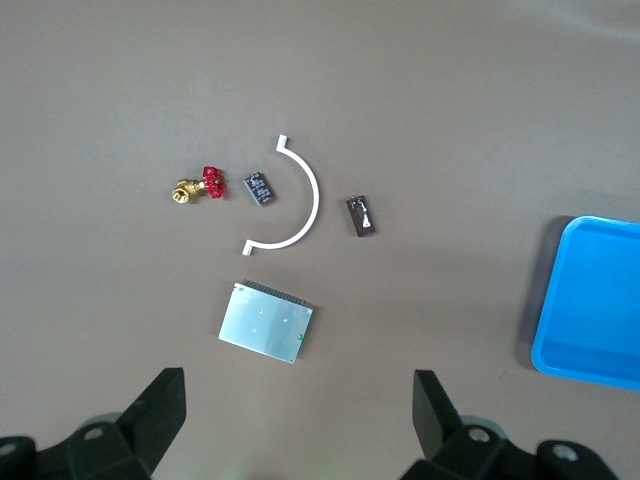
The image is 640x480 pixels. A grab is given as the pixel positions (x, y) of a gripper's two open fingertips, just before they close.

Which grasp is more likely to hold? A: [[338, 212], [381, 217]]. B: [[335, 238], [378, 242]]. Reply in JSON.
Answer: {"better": "A", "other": "slips"}

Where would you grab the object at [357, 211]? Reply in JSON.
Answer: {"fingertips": [[346, 220], [374, 210]]}

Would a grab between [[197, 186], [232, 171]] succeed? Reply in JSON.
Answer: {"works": true}

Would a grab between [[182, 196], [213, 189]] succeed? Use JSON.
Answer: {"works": false, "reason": "finger_hits_object"}

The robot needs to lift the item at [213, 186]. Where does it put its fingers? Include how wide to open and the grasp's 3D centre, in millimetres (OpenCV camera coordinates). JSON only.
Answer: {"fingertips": [[200, 190], [232, 173]], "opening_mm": 57, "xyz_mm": [-169, -98, 614]}

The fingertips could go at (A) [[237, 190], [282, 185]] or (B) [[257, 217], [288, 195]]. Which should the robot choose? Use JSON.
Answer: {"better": "A", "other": "slips"}

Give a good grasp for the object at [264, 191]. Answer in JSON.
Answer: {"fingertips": [[248, 196], [272, 181]]}

